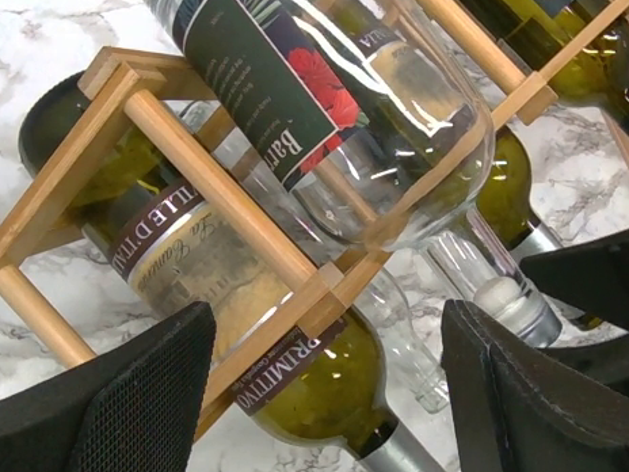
Operator: Give me the range from the camera to point (373, 399). (in centimeters)
Robot: Looks like 27.6 cm.
Operator: What depth would a depth sensor at the camera report for point (220, 392) in centimeters?
Robot: Estimated at 24.2 cm.
Operator: Find the distance between point (373, 399) and point (338, 235). (in centimeters)
Robot: ~8.8 cm
Operator: camera-to-point (568, 186) minus camera-to-point (277, 296) in centimeters?
Robot: It's 31.4 cm farther away.
Operator: Work out how far point (350, 255) is from the camera's viewpoint. (in centimeters)
Robot: About 24.5 cm.
Operator: Depth to point (321, 394), please. (in centimeters)
Robot: Maybe 26.2 cm.
Operator: please estimate depth for point (338, 235)
(in centimeters)
Robot: 23.9 cm.
